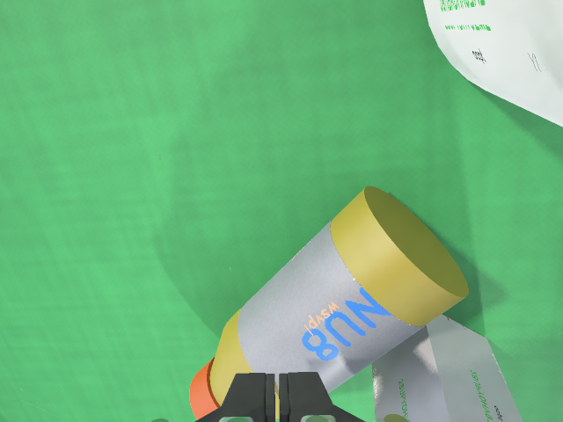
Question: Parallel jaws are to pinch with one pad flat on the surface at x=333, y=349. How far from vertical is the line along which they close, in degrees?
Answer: 1

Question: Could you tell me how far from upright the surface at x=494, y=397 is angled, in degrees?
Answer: 0

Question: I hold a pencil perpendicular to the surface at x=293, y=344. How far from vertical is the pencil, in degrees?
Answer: 24

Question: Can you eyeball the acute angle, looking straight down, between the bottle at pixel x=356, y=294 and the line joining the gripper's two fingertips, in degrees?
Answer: 51

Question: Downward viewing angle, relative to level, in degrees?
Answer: 63

